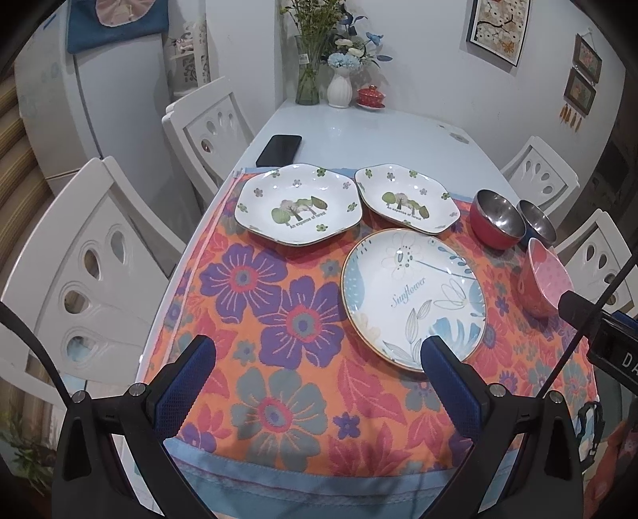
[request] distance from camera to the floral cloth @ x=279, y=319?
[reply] I'd say 10.8 inches.
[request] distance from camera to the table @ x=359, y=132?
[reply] I'd say 24.8 inches.
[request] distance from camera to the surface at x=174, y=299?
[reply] I'd say 11.0 inches.
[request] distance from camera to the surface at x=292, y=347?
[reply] I'd say 10.1 inches.
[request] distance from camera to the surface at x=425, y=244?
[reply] I'd say 13.1 inches.
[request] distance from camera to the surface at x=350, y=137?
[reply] I'd say 23.6 inches.
